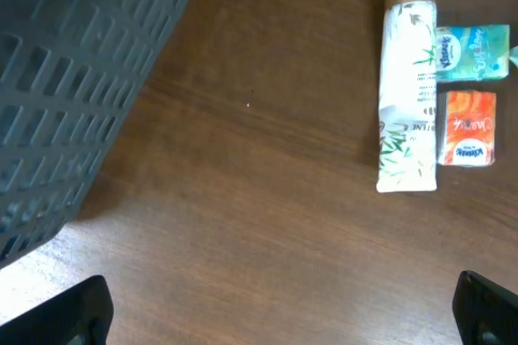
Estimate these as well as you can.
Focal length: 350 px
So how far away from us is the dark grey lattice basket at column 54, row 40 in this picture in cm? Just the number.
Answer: 19.9
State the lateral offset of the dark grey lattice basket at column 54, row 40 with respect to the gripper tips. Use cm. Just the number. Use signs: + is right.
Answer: -13.3
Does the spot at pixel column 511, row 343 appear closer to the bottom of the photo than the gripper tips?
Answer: yes
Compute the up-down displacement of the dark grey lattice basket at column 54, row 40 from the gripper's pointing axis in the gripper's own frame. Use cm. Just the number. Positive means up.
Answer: 5.2
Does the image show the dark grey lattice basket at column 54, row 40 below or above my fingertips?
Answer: above
